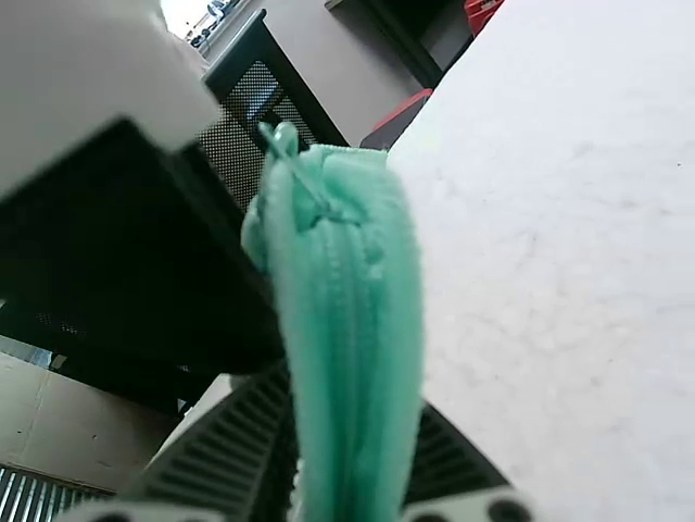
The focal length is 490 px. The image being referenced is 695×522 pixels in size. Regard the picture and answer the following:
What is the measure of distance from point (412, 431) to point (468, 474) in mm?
12

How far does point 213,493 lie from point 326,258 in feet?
0.14

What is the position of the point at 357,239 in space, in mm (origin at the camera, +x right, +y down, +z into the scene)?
(2, -3, 88)

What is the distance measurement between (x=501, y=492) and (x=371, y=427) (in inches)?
0.90

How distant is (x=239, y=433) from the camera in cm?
9.3

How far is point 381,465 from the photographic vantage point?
84mm

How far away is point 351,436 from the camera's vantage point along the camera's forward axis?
8.6 centimetres

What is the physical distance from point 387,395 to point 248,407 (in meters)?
0.03

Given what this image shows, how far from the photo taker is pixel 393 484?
83 mm

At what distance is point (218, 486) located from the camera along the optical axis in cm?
8.3

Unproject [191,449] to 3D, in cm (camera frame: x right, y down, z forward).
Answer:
(-2.8, 3.5, 8.9)

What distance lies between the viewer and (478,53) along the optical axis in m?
0.47

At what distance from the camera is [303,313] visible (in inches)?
3.37

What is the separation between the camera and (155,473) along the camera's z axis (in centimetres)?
8.4

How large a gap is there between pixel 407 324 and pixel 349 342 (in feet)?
0.04

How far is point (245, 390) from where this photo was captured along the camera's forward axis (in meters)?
0.10

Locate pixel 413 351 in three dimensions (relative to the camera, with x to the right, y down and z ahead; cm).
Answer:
(1.1, 1.7, 8.5)
